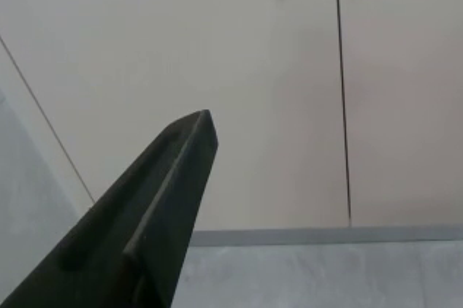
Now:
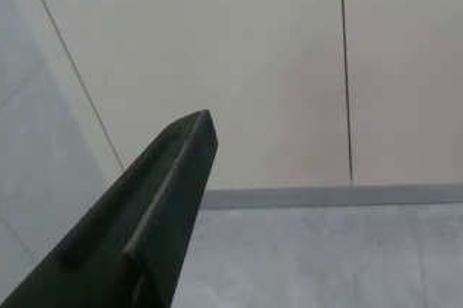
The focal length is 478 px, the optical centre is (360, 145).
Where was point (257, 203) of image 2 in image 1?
[249, 241]
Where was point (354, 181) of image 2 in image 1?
[352, 222]
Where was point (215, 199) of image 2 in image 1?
[203, 238]
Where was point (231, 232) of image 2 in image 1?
[220, 274]
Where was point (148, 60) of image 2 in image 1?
[121, 98]
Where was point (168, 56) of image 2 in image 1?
[144, 93]
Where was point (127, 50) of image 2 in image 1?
[97, 87]
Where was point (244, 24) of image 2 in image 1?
[228, 58]
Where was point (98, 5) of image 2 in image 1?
[61, 38]
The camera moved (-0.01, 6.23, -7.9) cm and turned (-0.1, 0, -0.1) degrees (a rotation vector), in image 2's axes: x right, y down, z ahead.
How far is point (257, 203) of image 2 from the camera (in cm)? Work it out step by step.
In image 1: (249, 241)
Lens distortion: small
With the camera's turn undone = (249, 241) rotated by (0.1, 0, 0.1) degrees = (249, 240)
Shift in y = 240 - 203 = 37 px
Pixels from centre = 240 - 145 = 95 px
Depth = (focal length * move down - pixels from centre * move ahead) / shift = (478 * 6.23 - 95 * (-7.9)) / 37 = (2977.94 - (-750.5)) / 37 = 3728.44 / 37 = 100.8 cm
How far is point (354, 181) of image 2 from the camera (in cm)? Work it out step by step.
In image 1: (352, 222)
Lens distortion: small
With the camera's turn undone = (352, 222) rotated by (0.1, 0, 0.1) degrees = (352, 221)
Shift in y = 221 - 181 = 40 px
Pixels from centre = 221 - 145 = 76 px
Depth = (focal length * move down - pixels from centre * move ahead) / shift = (478 * 6.23 - 76 * (-7.9)) / 40 = (2977.94 - (-600.4)) / 40 = 3578.34 / 40 = 89.5 cm
